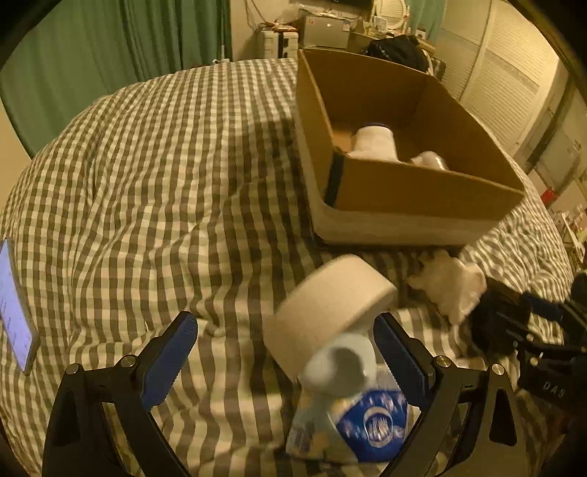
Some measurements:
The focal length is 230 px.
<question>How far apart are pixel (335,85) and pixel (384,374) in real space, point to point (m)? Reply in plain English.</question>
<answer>Roughly 0.314 meters.</answer>
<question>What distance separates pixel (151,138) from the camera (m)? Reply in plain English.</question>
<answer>The camera is 0.253 meters from pixel (151,138).</answer>
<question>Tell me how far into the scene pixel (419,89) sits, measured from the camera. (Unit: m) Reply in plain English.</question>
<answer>I'd estimate 0.211 meters.</answer>
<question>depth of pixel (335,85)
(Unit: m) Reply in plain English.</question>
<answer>The camera is 0.229 meters from pixel (335,85).</answer>
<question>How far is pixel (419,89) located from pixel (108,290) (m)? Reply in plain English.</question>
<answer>Looks like 0.441 meters.</answer>
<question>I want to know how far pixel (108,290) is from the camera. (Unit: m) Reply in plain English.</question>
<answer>About 0.163 meters.</answer>
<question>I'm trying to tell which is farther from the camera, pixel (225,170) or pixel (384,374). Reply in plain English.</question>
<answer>That would be pixel (225,170).</answer>
